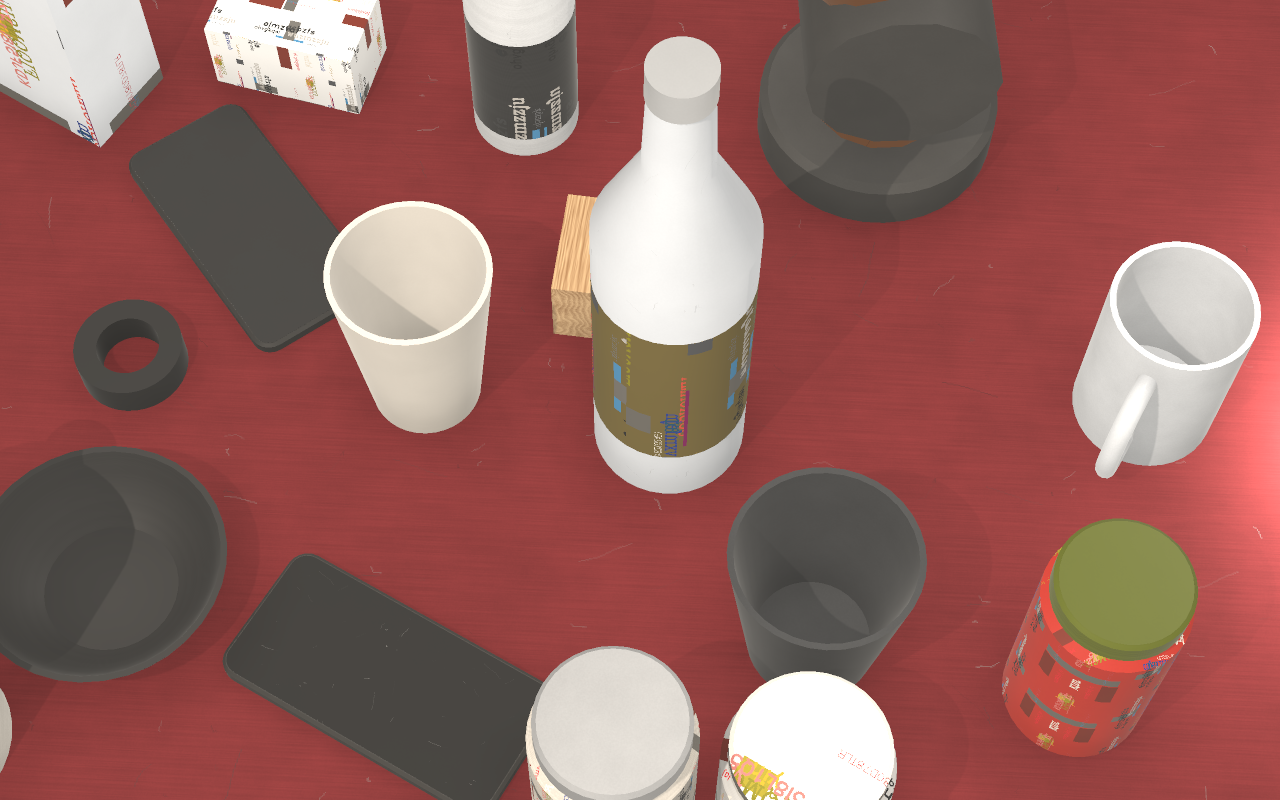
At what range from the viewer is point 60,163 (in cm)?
118.8

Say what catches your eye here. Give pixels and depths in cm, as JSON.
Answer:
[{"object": "jar", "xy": [1099, 636], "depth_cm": 91.7}, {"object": "cup", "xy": [414, 296], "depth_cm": 110.2}]

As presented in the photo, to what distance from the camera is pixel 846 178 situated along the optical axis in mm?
1145

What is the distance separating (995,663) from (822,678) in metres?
0.15

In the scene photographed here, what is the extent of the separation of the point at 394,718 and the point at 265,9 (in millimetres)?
399

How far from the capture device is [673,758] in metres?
0.88

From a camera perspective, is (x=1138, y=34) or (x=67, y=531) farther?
(x=1138, y=34)

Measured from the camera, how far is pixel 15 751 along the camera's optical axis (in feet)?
3.38

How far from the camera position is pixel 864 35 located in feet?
3.42

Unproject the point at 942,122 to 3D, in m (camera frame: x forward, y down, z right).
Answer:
(1.108, -0.141, 0.153)

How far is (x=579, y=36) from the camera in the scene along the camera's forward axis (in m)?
1.23

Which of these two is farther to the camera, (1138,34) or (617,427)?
(1138,34)

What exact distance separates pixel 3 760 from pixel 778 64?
1.753ft

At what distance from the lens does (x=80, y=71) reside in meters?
1.14

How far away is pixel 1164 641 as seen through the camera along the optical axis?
0.92 m

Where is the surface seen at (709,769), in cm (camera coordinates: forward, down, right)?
(102.8, 17.4, 3.3)

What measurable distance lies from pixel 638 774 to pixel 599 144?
0.43 meters

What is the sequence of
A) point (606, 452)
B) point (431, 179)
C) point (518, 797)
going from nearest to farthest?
point (518, 797) < point (606, 452) < point (431, 179)
